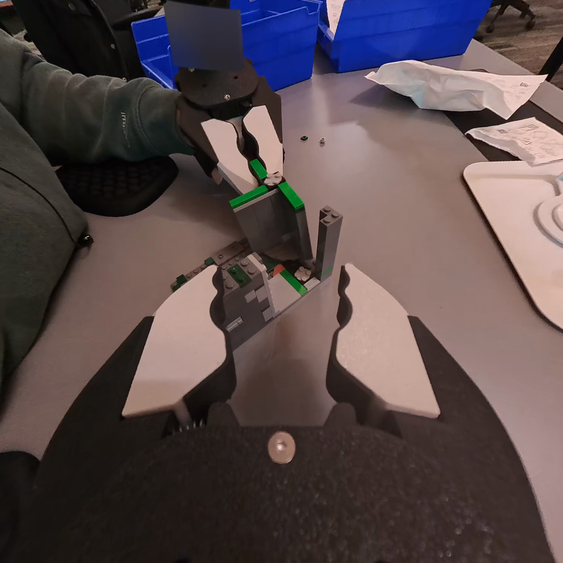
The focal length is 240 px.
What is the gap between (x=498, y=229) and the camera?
0.783 ft

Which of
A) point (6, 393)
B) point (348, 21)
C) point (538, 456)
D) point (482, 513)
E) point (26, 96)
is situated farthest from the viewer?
point (348, 21)

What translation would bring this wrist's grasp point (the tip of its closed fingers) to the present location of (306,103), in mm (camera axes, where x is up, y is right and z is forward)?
(318, 46, 289)

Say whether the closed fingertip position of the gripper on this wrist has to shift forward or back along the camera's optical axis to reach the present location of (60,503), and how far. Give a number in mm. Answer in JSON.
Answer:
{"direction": "back", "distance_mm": 99}

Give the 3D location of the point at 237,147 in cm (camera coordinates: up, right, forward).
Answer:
(12.1, -4.0, 21.5)

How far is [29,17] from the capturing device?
33.12 inches

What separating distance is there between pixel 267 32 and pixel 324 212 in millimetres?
416

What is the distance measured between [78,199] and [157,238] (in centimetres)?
13.2

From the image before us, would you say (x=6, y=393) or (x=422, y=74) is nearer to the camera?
(x=6, y=393)

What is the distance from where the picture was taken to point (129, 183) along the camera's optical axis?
0.308 meters

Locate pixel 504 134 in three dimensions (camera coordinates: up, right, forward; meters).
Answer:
(0.201, 0.305, 0.323)

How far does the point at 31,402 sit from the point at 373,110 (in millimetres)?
564

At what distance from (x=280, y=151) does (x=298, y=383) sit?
203 millimetres

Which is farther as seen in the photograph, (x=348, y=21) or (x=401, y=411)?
(x=348, y=21)

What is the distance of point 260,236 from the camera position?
214 millimetres

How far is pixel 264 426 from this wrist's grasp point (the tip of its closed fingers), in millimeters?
114

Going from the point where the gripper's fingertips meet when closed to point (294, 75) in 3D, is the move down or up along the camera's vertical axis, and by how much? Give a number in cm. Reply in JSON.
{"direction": "up", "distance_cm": 39.7}

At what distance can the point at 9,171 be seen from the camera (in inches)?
8.75

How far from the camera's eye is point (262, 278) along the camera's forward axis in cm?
15.5

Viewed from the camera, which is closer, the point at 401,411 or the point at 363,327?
the point at 401,411

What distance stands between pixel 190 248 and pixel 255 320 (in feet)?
0.429

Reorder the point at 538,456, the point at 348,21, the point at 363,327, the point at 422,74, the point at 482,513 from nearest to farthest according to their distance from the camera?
the point at 482,513 → the point at 363,327 → the point at 538,456 → the point at 422,74 → the point at 348,21

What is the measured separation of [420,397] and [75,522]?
0.250ft

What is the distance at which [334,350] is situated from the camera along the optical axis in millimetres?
76

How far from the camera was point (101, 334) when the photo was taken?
0.216 metres

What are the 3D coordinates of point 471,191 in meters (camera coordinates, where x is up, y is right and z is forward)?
(0.105, 0.221, 0.275)

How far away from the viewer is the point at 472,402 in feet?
0.203
